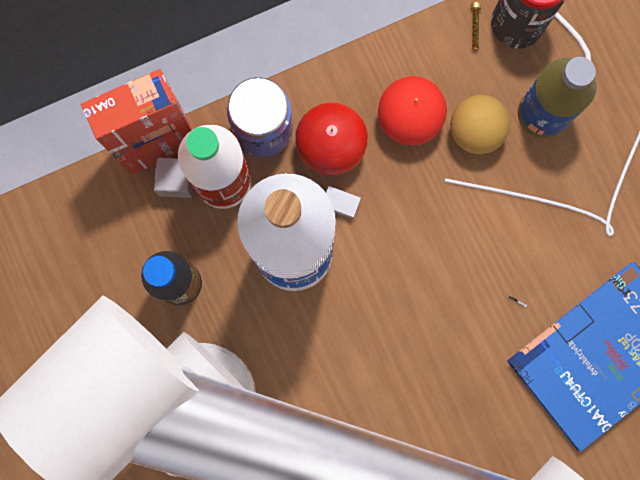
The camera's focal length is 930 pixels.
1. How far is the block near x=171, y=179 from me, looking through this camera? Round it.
104 centimeters
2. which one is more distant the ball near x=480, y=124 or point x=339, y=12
Point x=339, y=12
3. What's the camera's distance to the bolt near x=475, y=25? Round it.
109 centimeters
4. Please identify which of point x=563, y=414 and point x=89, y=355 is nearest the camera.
Point x=89, y=355
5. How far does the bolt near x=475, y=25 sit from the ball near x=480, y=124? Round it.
15 centimeters
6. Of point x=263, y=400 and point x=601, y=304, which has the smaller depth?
Point x=263, y=400
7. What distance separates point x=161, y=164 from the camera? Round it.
104 centimeters
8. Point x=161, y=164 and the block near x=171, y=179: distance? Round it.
2 centimeters
